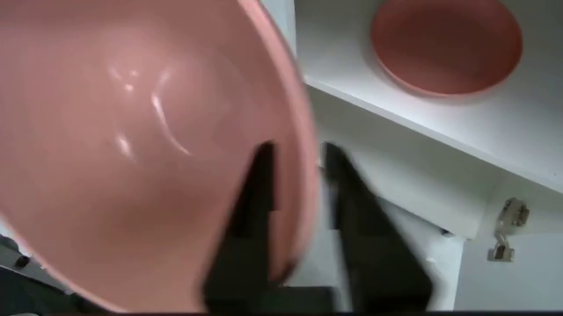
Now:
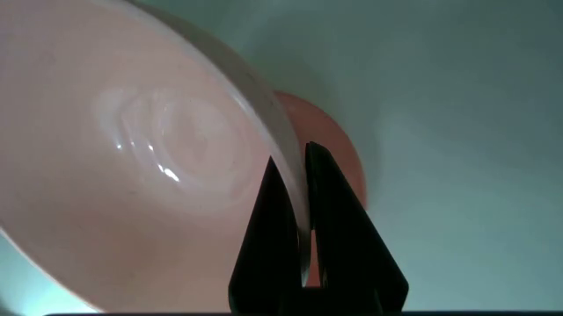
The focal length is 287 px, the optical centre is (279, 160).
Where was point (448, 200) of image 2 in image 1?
[557, 59]
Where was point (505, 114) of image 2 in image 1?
out of view
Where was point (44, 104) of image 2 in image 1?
out of view
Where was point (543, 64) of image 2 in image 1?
out of view
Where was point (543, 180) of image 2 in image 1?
out of view
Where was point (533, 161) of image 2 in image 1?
out of view
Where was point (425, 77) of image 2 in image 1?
out of view
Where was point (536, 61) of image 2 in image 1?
out of view
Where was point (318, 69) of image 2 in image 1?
out of view
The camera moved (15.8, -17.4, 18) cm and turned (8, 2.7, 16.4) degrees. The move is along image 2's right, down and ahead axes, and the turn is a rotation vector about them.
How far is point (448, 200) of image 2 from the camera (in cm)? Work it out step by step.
In image 1: (557, 59)
Lens distortion: small
Corrected for the turn = (557, 59) rotated by (-8, -2.7, -16.4) degrees = (488, 40)
Parallax in y = 40 - 200 = -160 px
Pixels from centre = 40 - 160 = -120 px
Depth = (focal length × move down - pixels from centre × move ahead) / parallax = (287 × (-17.4) - (-120) × 18) / (-160) = (-4993.8 - (-2160)) / (-160) = -2833.8 / (-160) = 17.7 cm
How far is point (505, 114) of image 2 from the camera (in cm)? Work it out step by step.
In image 1: out of view, so can't triangulate
Estimated depth ≈ 17.7 cm
